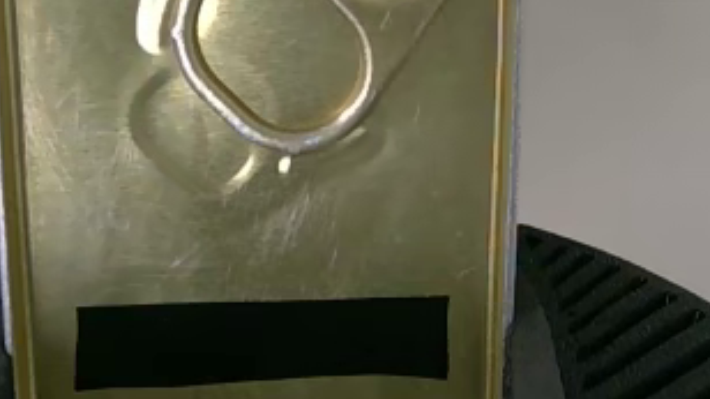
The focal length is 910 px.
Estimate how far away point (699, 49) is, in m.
0.281
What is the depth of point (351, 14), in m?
0.093
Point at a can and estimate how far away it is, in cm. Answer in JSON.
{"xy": [252, 1], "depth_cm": 9.3}
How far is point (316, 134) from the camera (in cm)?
9.5
